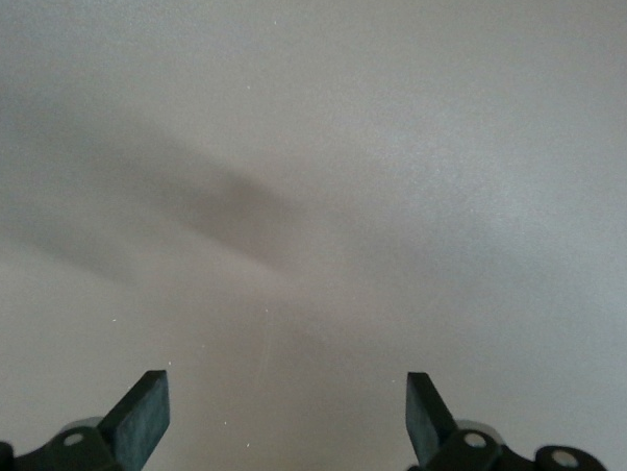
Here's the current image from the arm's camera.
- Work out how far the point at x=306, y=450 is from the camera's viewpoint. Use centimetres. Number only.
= 28.0
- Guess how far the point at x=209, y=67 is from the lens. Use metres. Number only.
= 0.188
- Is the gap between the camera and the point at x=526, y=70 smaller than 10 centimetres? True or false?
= False
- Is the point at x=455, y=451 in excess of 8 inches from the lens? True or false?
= False
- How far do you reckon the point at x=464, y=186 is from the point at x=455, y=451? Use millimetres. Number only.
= 156
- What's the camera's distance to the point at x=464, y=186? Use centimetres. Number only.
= 22.4
